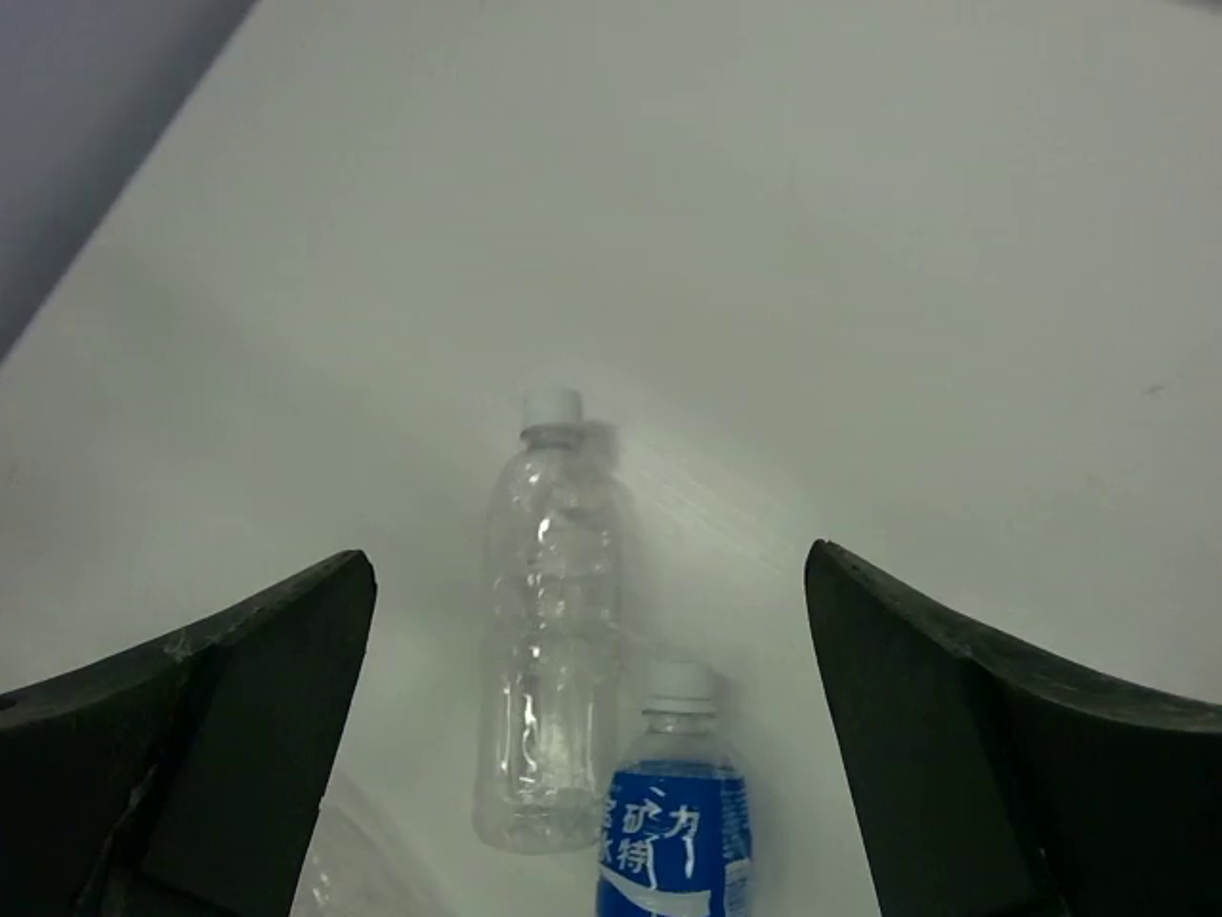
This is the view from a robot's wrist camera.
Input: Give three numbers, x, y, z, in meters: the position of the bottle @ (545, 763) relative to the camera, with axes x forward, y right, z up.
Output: [0.373, -0.035, -0.148]
